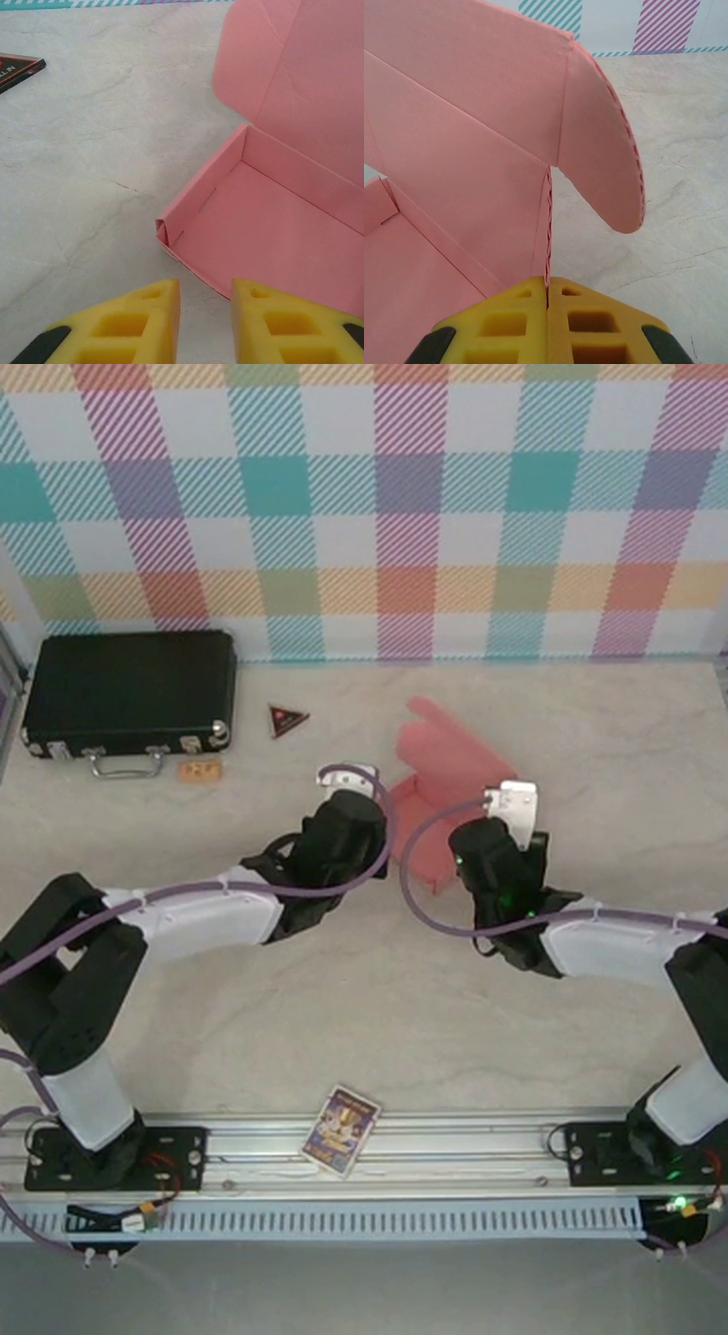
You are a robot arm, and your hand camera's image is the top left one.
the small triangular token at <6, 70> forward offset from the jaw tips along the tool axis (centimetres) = 22.8
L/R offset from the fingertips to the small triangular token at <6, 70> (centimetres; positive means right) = -18.5
